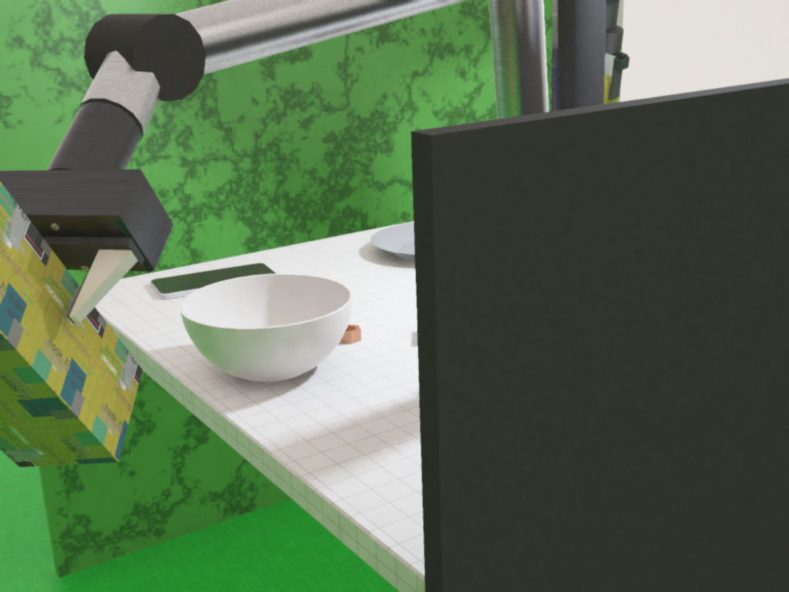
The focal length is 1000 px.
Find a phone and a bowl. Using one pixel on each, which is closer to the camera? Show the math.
Phone: pixel (202, 279), depth ≈ 133.0 cm
Bowl: pixel (268, 309), depth ≈ 110.7 cm
Compare the depths: 110.7 < 133.0
Closer to the camera: bowl
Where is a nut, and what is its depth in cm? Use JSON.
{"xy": [351, 334], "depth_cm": 110.1}
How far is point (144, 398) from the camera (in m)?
1.78
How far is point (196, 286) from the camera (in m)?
1.30
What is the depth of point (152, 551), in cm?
184.3
